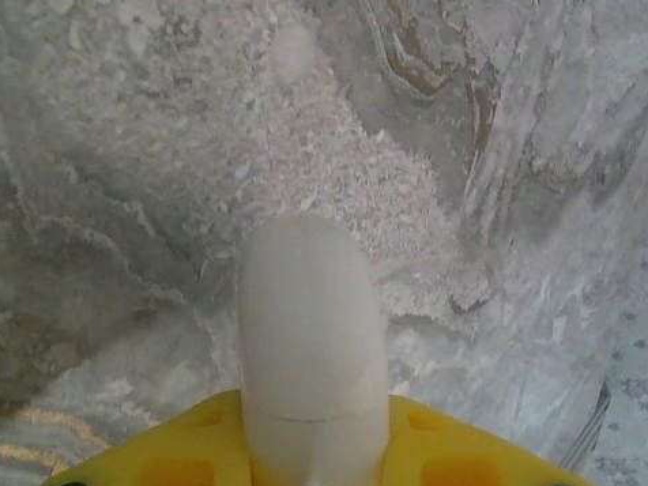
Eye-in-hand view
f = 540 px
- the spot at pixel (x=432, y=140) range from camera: 17 centimeters
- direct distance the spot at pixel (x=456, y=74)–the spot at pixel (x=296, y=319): 13 centimeters
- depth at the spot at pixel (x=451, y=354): 25 centimeters
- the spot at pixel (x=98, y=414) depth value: 11 centimeters
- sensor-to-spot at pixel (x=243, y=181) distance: 12 centimeters
